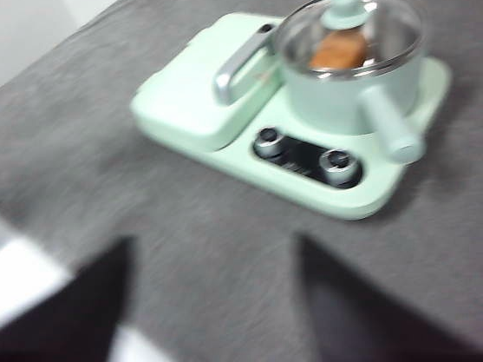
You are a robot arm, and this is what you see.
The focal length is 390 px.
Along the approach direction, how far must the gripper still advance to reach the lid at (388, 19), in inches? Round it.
Approx. 14 in.
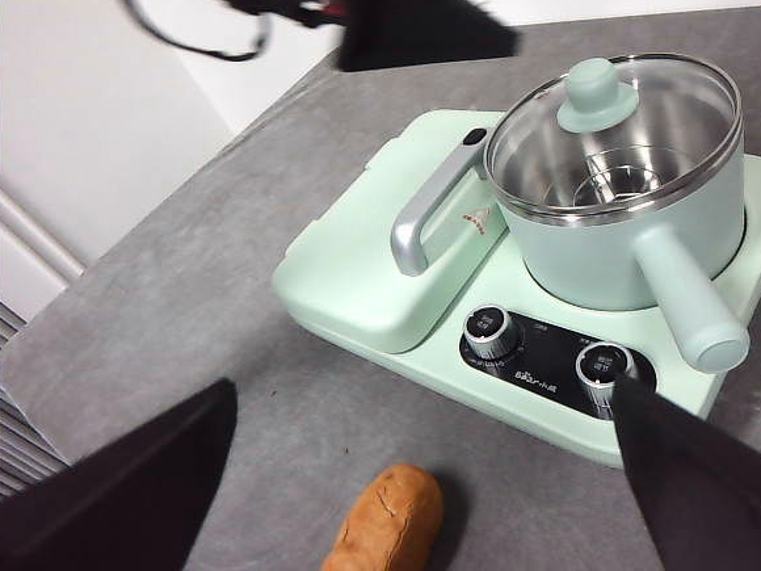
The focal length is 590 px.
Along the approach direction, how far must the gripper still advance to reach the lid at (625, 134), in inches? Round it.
Approx. 11 in.
